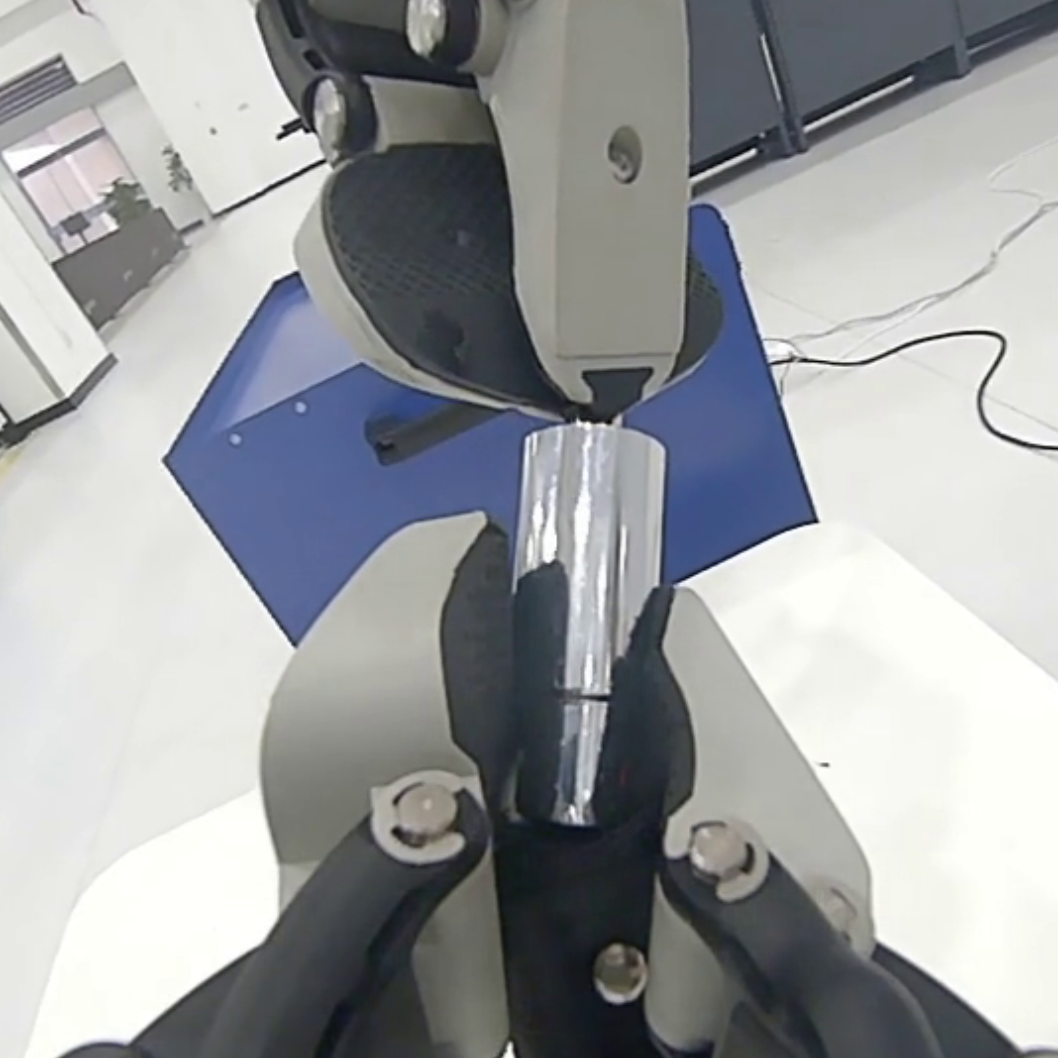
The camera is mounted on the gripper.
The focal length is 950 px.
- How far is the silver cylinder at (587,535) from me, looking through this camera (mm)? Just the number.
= 116
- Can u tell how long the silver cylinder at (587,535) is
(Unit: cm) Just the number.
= 5.0
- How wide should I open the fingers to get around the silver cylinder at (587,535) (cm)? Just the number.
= 1.4
